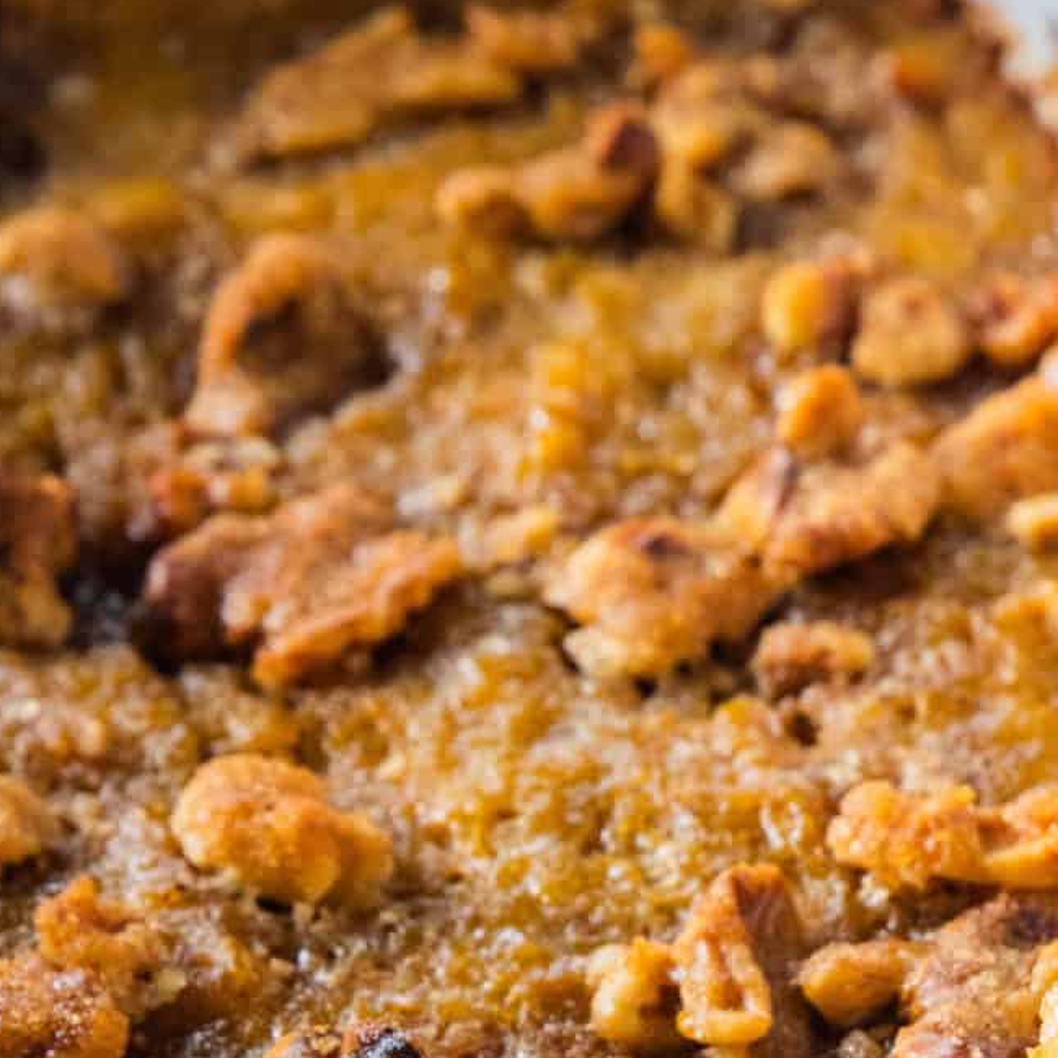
In camera coordinates, the chopped walnut at <297, 584> has a depth of 0.487 m.
From the viewpoint of this photo, point <93, 753> is 0.473 m away.
Comparing point <312, 890> with point <742, 48>, the object at greater depth is point <742, 48>.
From the lens, point <142, 396> is about 0.524 m away.
The estimated distance from the chopped walnut at <297, 584> to point <142, 396> is 0.052 m.
